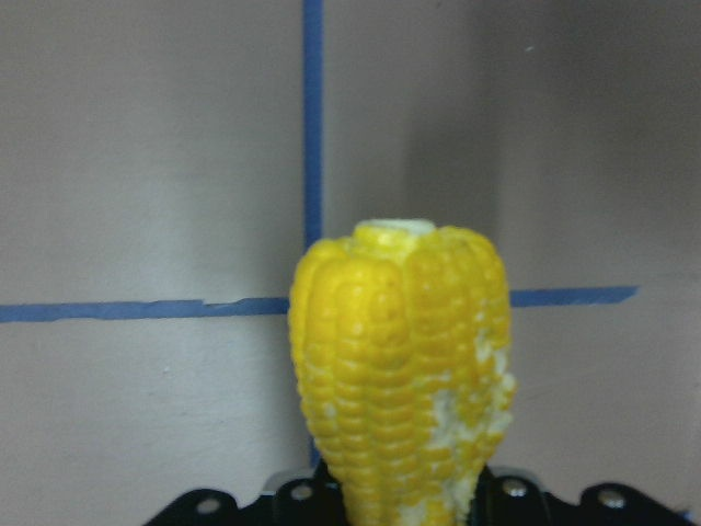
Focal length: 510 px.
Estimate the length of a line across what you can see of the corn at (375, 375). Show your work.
Physical span ≈ 5.8 cm
Edge pixels: (298, 381), (506, 366)
Span in the image = √((506 - 298)² + (381 - 366)²) = 209 px
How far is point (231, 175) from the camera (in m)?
0.27
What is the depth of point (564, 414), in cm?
31.3
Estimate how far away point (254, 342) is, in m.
0.29
